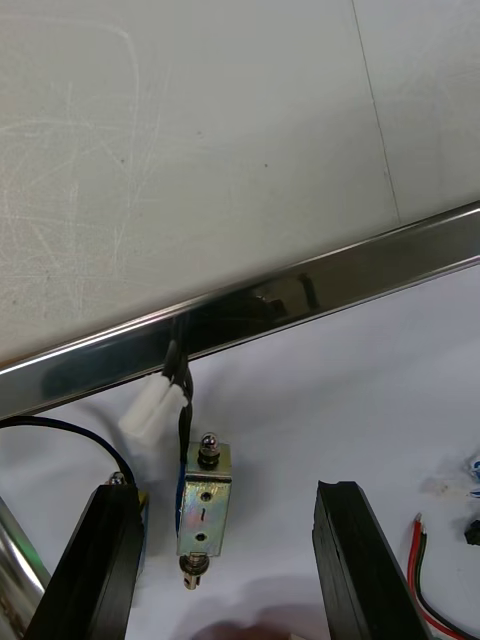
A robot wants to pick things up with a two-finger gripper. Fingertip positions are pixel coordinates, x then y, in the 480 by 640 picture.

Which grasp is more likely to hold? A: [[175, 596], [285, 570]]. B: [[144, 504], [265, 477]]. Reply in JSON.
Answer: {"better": "B", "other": "slips"}

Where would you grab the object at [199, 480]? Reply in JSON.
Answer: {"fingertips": [[143, 515], [255, 513]]}

